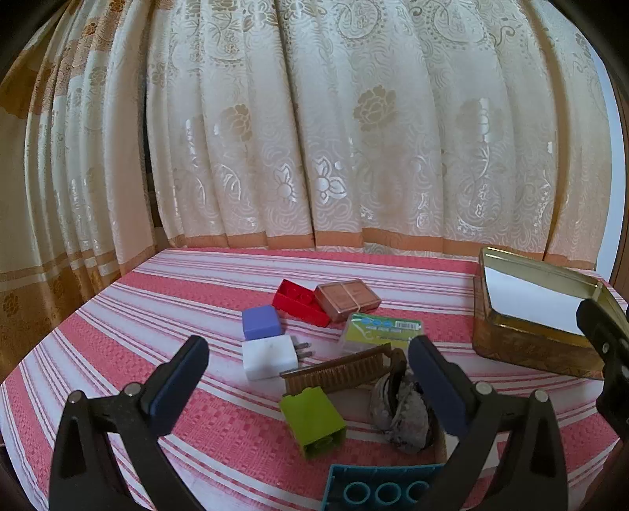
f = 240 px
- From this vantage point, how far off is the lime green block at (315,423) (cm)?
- 12.7 cm
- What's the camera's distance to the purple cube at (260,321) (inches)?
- 9.5 in
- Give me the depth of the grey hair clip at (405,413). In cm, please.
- 12.4 cm
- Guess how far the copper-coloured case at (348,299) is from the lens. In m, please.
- 0.253 m
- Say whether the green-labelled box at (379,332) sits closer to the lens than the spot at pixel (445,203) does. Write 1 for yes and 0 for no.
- 1
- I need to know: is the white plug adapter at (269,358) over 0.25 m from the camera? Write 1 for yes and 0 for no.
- 0
